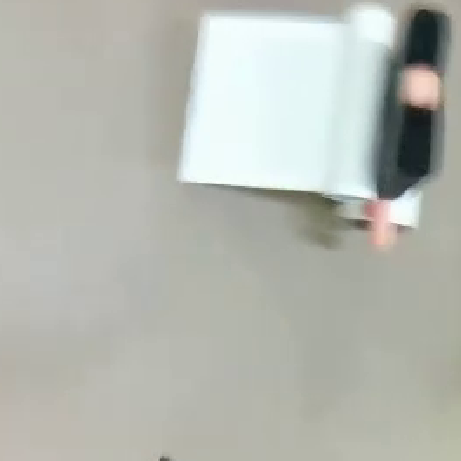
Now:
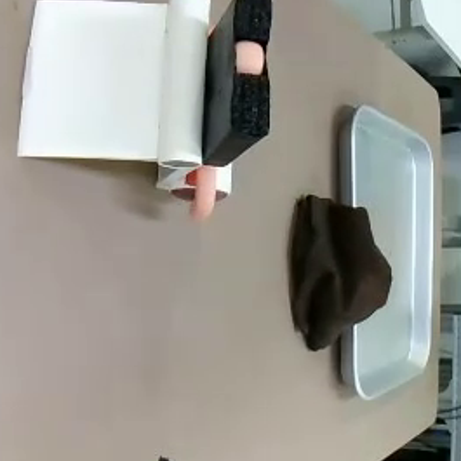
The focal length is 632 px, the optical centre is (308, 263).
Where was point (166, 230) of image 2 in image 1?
[343, 261]
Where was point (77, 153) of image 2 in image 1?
[241, 180]
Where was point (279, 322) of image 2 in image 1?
out of view
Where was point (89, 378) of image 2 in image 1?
[243, 406]
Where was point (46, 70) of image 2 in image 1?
[213, 91]
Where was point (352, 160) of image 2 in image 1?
out of view
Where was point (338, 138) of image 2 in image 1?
out of view
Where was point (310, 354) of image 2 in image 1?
out of view
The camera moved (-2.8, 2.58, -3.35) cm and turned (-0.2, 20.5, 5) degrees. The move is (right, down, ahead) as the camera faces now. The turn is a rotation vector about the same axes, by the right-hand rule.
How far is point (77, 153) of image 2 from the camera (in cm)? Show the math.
Match in image 1: (241, 180)
Lens distortion: too large to triangulate
Depth ≈ 35.5 cm
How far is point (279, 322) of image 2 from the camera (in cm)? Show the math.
Match in image 1: out of view, so can't triangulate
Depth ≈ 62.2 cm
